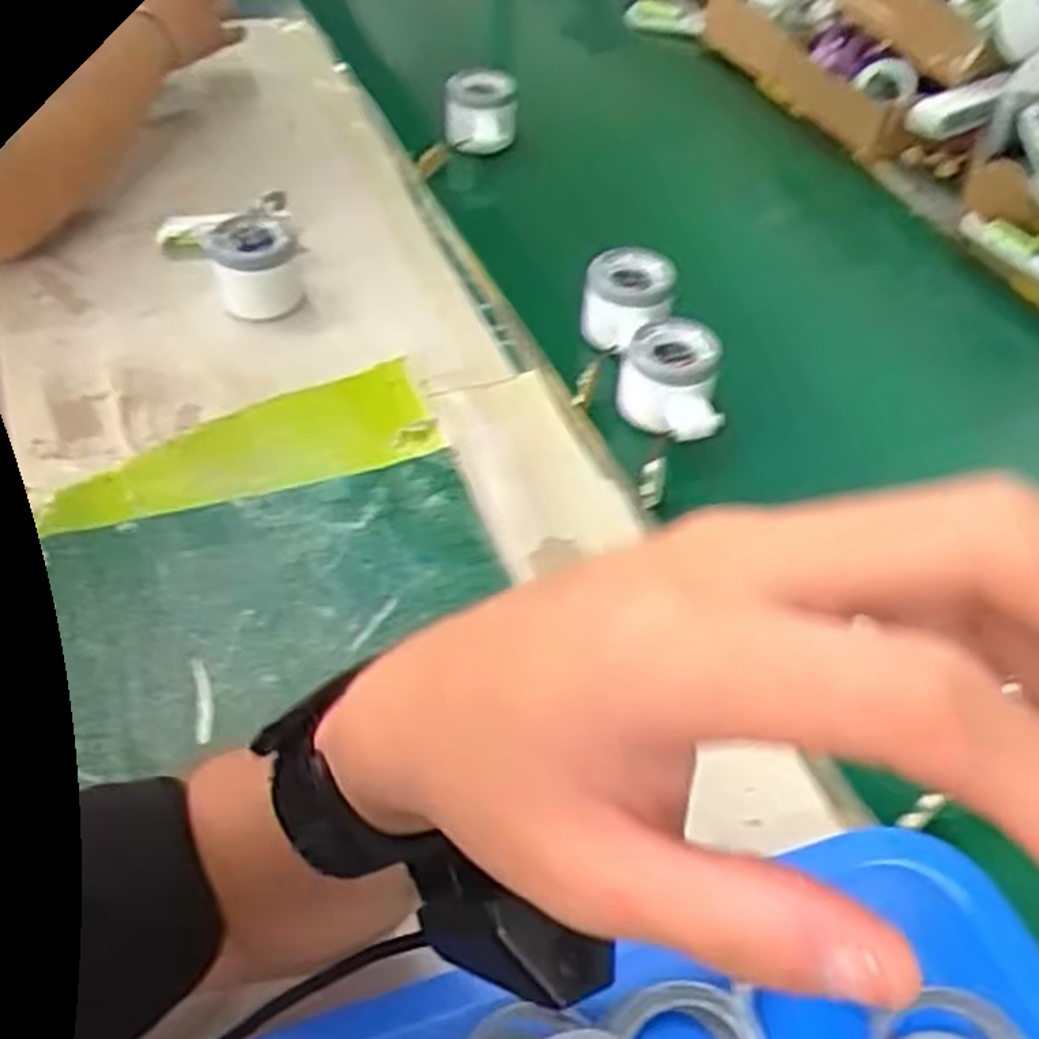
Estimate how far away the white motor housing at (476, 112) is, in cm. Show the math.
Edges: (480, 68), (480, 156)
Physical size ≈ 7.7 cm
Size in pixels = 156 - 68 = 88 px
Focal length ≈ 1040 px
Distance from the camera = focal length · physical size / size in pixels = 1040 · 7.7 / 88 = 91.0 cm
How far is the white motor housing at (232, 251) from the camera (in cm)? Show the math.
Edges: (160, 247), (290, 213)
Physical size ≈ 9.8 cm
Size in pixels = √((290 - 160)² + (247 - 213)²) = 134 px
Distance from the camera = focal length · physical size / size in pixels = 1040 · 9.8 / 134 = 76.1 cm
